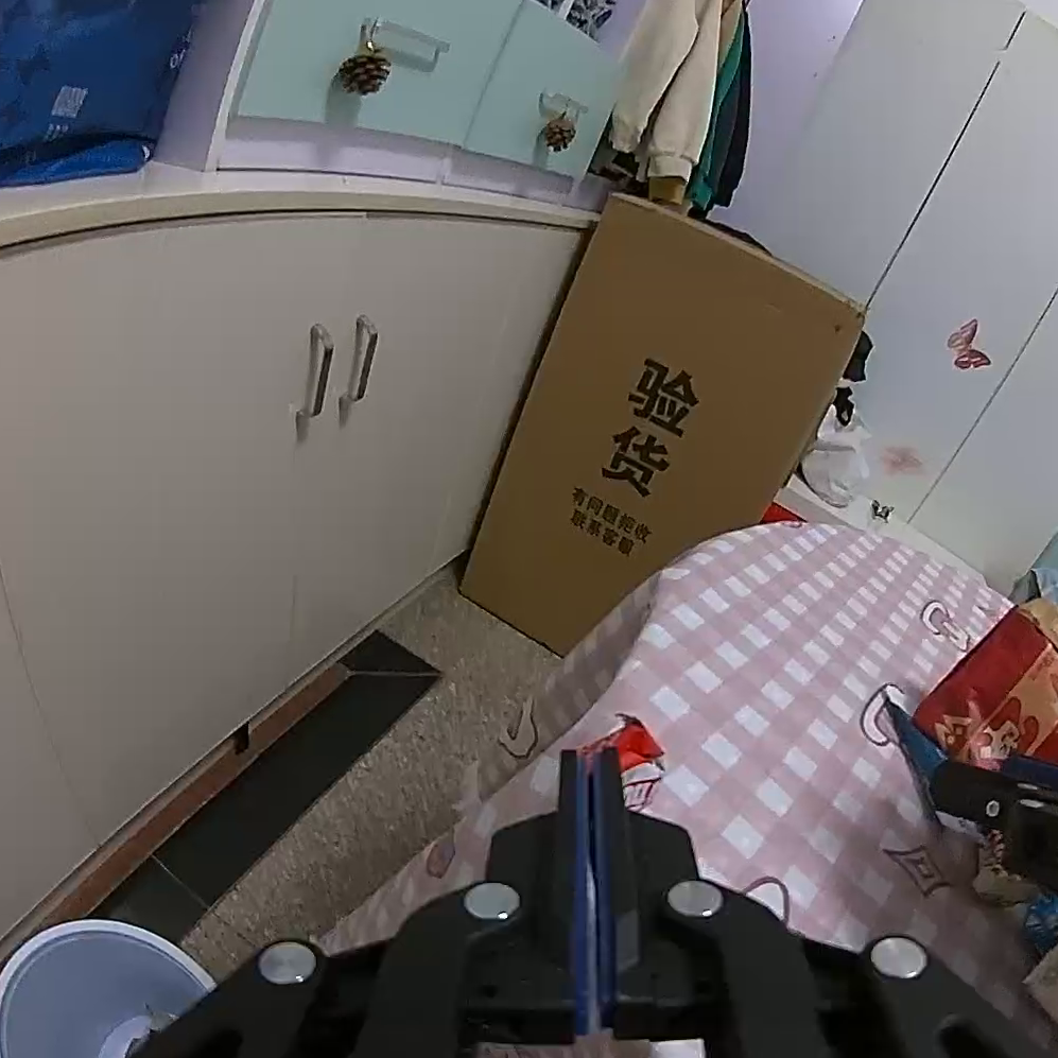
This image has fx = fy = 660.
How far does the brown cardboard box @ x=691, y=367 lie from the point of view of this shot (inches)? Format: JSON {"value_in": 37.6}
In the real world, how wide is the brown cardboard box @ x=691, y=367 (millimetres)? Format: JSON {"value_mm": 439}
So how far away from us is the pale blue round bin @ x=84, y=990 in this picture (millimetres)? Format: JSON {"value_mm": 421}
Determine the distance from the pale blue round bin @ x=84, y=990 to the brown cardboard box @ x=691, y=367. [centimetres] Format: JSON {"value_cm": 113.5}
